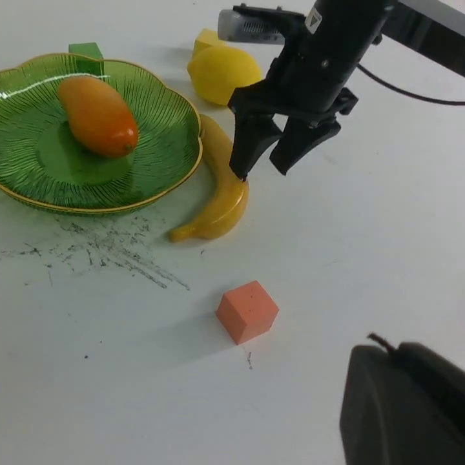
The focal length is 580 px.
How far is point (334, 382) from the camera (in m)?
0.507
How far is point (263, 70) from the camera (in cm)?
81.6
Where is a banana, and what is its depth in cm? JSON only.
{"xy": [221, 214], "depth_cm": 56.6}
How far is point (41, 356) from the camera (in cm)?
47.8
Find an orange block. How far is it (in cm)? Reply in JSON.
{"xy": [247, 310], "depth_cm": 49.5}
